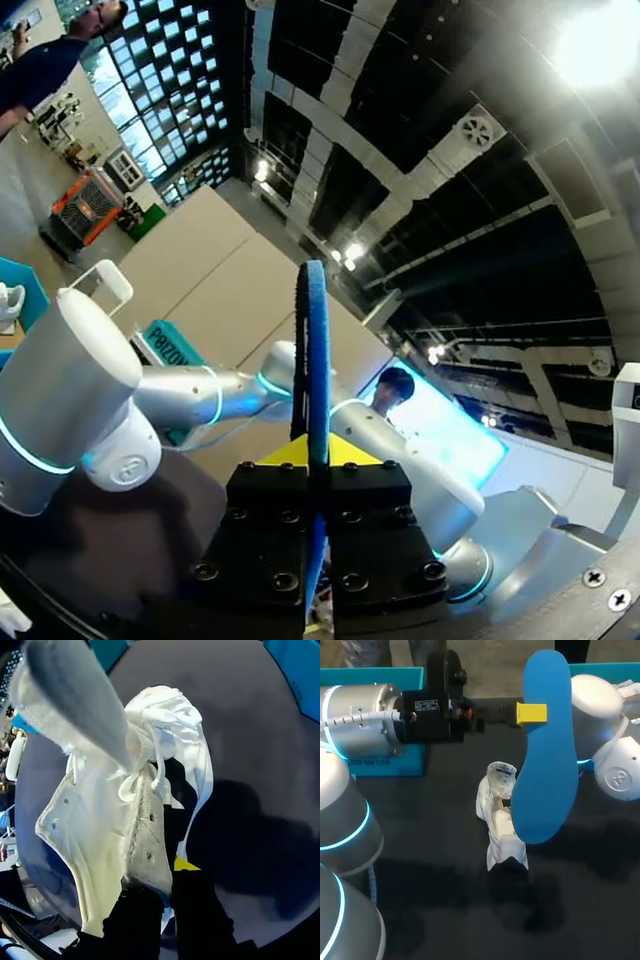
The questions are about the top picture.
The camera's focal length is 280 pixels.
more distant of pixel [151, 540] / pixel [377, 313] = Pixel [377, 313].
straight-line distance pixel [196, 258] to pixel [180, 454] = 1.76 m.
foreground pick, pixel [465, 330] vs pixel [196, 258] = Pixel [196, 258].
measured distance pixel [151, 540] to pixel [377, 313] = 8.23 m.
pixel [458, 240] distance from viewpoint = 5.47 m.
viewer distance to pixel [212, 460] = 1.81 m.
pixel [180, 454] camera depth = 0.83 m.
est. distance pixel [458, 240] to pixel [465, 330] = 2.78 m.
